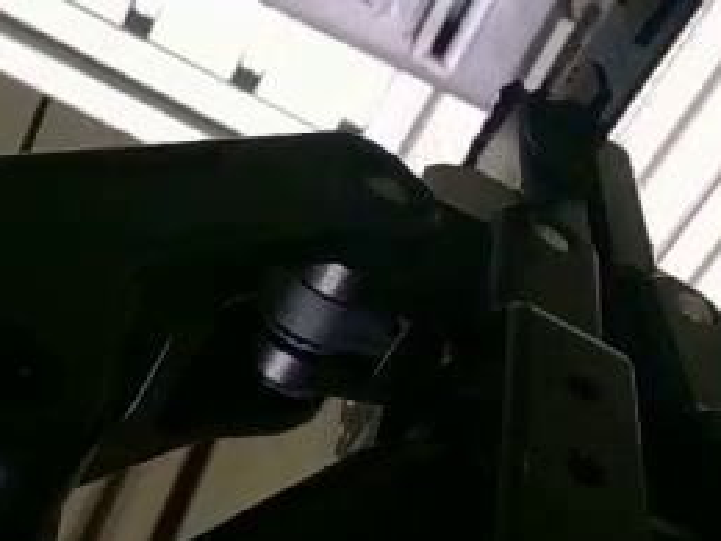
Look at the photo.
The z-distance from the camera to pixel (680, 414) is 10 cm.
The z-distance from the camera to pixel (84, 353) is 8 cm.
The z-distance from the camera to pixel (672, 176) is 38 cm.
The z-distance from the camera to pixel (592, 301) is 11 cm.
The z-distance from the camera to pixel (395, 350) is 11 cm.
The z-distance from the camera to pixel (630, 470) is 8 cm.
